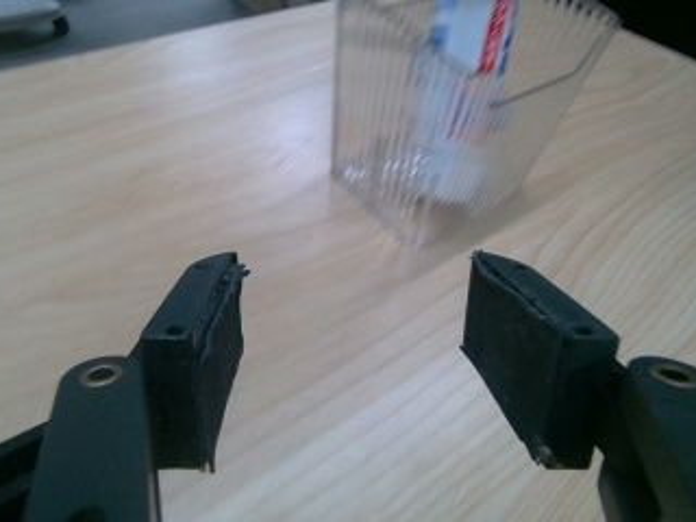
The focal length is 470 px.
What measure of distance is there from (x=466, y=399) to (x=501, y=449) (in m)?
0.024

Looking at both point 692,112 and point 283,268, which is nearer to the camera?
point 283,268

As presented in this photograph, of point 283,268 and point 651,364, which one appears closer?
point 651,364

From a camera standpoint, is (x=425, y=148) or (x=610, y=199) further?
(x=610, y=199)

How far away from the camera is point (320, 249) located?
0.847ft

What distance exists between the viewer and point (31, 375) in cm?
19.0

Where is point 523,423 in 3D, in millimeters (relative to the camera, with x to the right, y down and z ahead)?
(30, 28, 83)

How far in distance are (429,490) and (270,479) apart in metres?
0.061

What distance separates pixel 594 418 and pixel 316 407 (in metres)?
0.140

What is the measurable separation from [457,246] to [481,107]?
8.7 cm

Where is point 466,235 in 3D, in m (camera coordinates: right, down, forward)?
(0.067, -0.014, 0.279)

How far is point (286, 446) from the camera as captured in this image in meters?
0.187

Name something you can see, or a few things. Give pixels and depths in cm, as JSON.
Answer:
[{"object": "tube", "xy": [468, 33], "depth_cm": 23.2}, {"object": "holder", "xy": [464, 120], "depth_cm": 20.8}]

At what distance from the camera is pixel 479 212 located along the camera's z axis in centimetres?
28.8

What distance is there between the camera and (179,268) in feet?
0.778

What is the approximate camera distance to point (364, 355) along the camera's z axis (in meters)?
0.219

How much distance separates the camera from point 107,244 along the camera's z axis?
242 mm

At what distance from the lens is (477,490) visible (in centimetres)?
18.7
